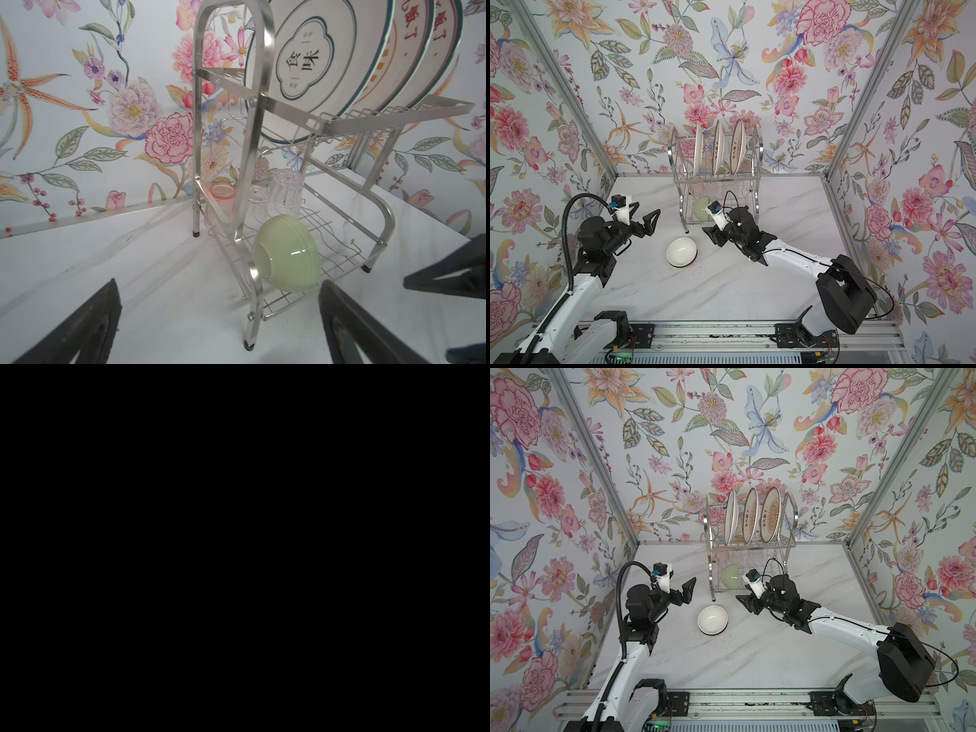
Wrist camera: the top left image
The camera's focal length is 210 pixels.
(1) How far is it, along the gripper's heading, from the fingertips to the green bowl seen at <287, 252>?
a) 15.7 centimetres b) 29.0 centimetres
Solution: a
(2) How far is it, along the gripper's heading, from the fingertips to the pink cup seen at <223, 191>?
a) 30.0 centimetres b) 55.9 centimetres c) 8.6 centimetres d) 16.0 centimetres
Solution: a
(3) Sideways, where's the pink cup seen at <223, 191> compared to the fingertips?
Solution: 1.2 centimetres to the right
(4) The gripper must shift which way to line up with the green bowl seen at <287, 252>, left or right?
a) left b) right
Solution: b
